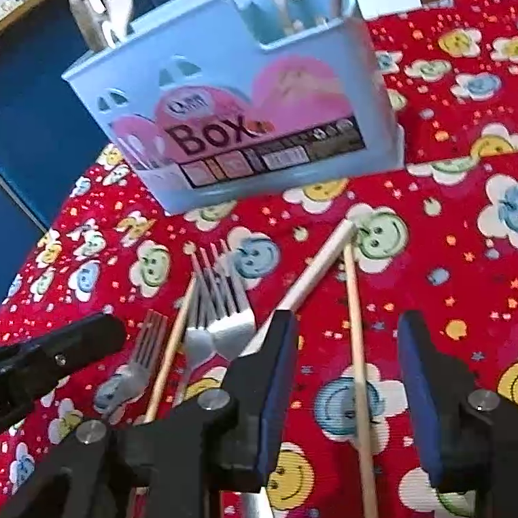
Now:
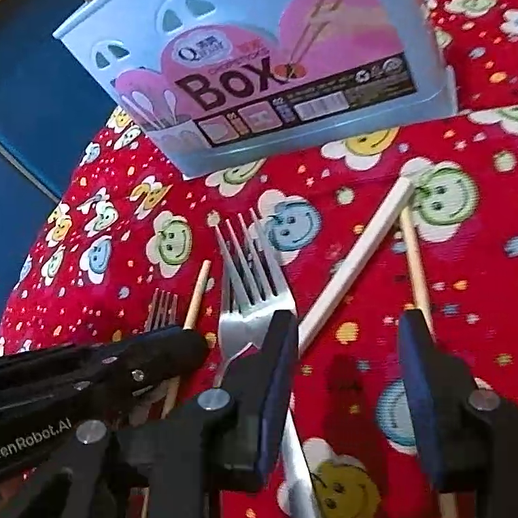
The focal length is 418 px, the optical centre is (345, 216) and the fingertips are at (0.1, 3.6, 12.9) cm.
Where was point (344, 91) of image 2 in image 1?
[304, 146]
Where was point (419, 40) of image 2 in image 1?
[368, 105]
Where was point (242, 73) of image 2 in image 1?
[220, 126]
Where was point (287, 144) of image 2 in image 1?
[255, 189]
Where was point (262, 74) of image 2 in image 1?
[236, 128]
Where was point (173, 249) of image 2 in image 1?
[153, 273]
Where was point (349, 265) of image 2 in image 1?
[299, 290]
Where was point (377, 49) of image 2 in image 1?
[332, 112]
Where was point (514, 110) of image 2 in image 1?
[446, 164]
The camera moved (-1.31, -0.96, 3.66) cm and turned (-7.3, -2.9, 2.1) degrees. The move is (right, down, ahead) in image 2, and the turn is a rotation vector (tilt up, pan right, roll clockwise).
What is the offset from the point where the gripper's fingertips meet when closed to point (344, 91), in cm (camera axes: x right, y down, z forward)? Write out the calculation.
Same point in image 1: (304, 146)
Lens distortion: small
With the camera's turn undone = (304, 146) rotated by (7.3, 2.9, -2.1) degrees = (321, 91)
Parallax in x = 321 - 344 = -23 px
Pixels from centre = 321 - 345 = -24 px
Depth = (focal length * move right - pixels from centre * move ahead) / parallax = (418 * (-1.31) - (-24) * 3.66) / (-23) = (-547.58 - (-87.84)) / (-23) = -459.74 / (-23) = 20.0 cm
Right of the camera ≈ 0.0 cm
Down from the camera ≈ -6.2 cm
From the fingertips = (right, down, depth) - fingertips = (0.0, -6.2, 20.0) - (0.1, 3.6, 12.9) = (-0.1, -9.8, 7.1) cm
Is that point where the fingertips would close? no
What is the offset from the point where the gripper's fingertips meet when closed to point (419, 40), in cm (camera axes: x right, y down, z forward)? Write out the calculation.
Same point in image 1: (368, 105)
Lens distortion: too large to triangulate
Estimated depth ≈ 17.7 cm
Right of the camera ≈ 3.4 cm
Down from the camera ≈ -8.1 cm
From the fingertips = (right, down, depth) - fingertips = (3.4, -8.1, 17.7) - (0.1, 3.6, 12.9) = (3.3, -11.7, 4.8) cm
Is that point where the fingertips would close? no
